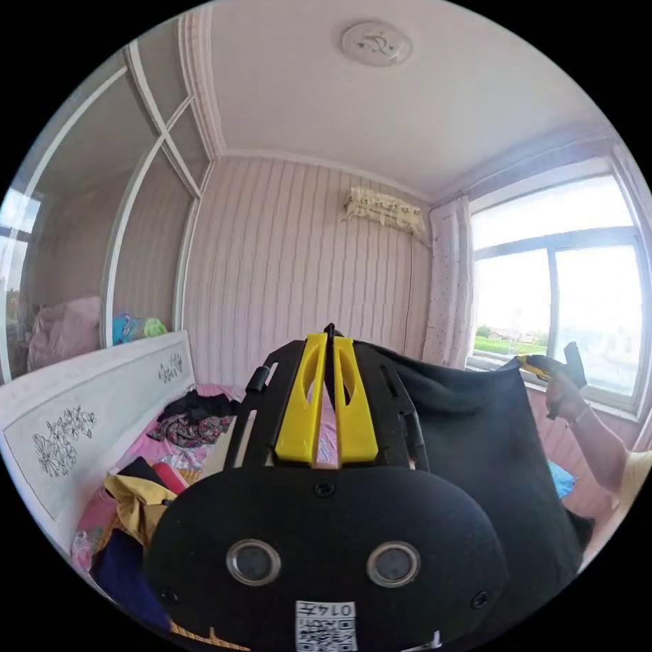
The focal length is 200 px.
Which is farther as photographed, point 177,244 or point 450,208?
point 450,208

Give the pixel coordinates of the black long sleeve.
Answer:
(477,439)

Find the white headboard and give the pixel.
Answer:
[84,418]

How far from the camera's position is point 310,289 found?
6.311 feet

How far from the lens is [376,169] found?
1.80 meters

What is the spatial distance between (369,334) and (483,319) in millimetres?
1370

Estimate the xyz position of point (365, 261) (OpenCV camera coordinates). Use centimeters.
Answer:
(41.9, -69.2, 202.1)

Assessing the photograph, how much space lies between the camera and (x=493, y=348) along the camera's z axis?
66.50 inches

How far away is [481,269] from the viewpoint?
1806mm

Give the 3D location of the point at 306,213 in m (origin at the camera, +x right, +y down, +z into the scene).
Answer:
(-0.203, -1.123, 1.797)

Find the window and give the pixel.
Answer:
(561, 299)

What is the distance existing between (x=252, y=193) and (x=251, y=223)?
1.067 feet

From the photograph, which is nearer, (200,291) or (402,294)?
(200,291)

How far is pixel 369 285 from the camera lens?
2.07 metres

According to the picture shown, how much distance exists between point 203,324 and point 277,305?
746 mm

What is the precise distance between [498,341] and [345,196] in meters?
2.27

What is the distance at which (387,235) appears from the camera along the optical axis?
203.8 cm

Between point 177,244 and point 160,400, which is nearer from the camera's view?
point 160,400

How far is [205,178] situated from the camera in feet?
4.68

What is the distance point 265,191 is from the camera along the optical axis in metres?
1.66
